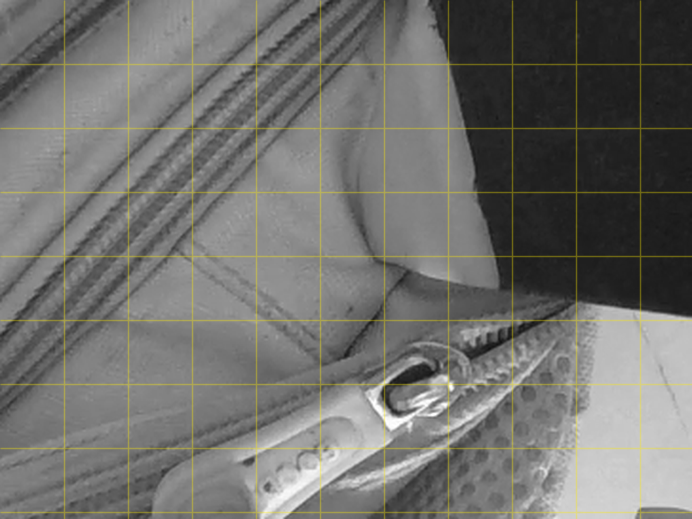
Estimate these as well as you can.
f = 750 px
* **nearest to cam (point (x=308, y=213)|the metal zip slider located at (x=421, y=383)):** The metal zip slider located at (x=421, y=383).
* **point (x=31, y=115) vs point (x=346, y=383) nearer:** Point (x=346, y=383).
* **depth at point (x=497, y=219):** 0.08 m.
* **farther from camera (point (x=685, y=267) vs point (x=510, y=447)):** Point (x=510, y=447).
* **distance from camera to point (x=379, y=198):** 0.11 m.
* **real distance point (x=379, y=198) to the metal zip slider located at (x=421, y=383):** 0.03 m.
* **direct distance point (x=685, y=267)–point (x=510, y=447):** 0.04 m.
